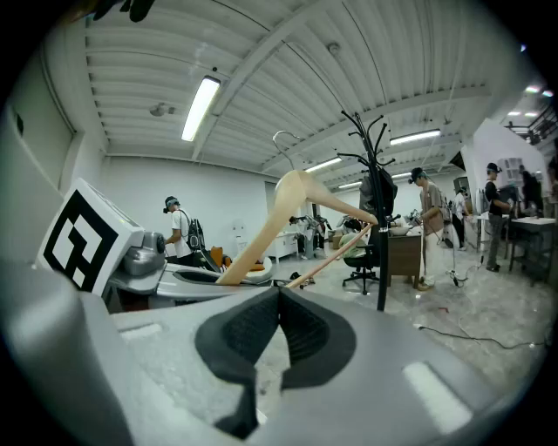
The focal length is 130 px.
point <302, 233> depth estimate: 3.79 metres
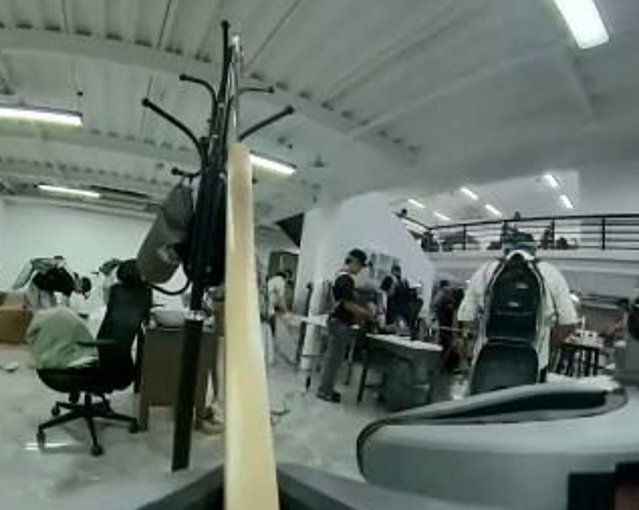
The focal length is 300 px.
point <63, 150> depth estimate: 3.56 metres
